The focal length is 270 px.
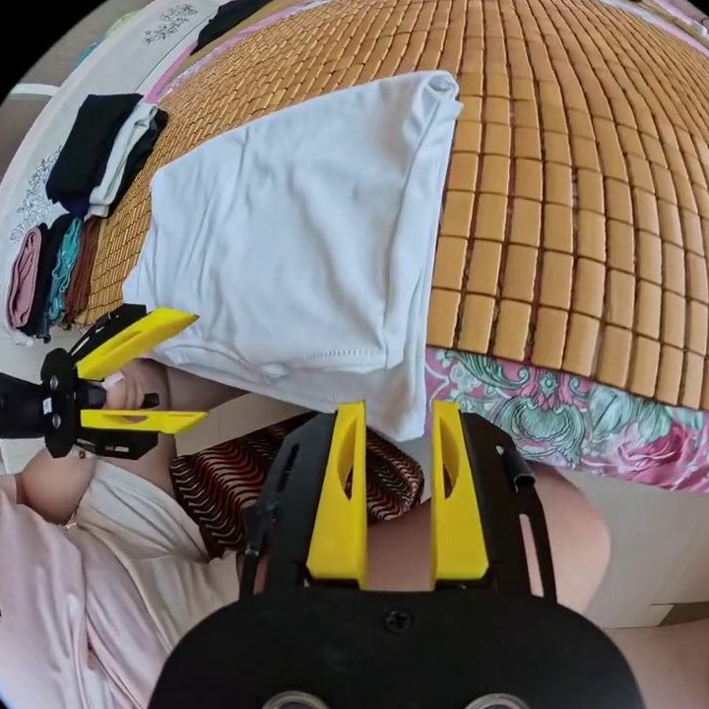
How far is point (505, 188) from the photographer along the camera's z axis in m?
0.203

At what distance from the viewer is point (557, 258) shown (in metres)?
0.181

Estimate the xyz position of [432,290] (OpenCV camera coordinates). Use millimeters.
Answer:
(65, -55, 226)

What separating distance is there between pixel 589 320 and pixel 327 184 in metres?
0.288

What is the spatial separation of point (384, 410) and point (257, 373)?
16.3 cm

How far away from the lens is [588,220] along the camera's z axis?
16.9cm

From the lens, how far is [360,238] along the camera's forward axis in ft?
0.836

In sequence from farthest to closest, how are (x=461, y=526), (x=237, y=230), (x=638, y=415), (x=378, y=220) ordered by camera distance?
(x=237, y=230), (x=378, y=220), (x=638, y=415), (x=461, y=526)

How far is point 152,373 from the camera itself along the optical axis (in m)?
0.546

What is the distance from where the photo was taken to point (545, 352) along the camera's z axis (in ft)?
0.599

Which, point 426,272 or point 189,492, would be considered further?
point 189,492

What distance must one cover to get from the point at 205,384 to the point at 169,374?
0.098m

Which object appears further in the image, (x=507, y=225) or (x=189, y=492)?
(x=189, y=492)

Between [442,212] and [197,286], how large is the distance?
1.112 feet

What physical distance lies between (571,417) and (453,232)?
18.7 cm

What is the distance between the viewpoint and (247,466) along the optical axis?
506mm

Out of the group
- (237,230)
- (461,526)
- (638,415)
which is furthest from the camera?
(237,230)

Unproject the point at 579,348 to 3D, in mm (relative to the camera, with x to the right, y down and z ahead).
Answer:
(174, -12, 170)

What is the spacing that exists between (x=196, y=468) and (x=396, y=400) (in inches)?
17.43

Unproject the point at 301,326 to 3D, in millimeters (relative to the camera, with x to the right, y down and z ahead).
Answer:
(-53, -29, 276)

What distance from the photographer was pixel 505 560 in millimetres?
46

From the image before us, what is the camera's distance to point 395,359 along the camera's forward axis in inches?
8.86

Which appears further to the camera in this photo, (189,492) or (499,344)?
(189,492)
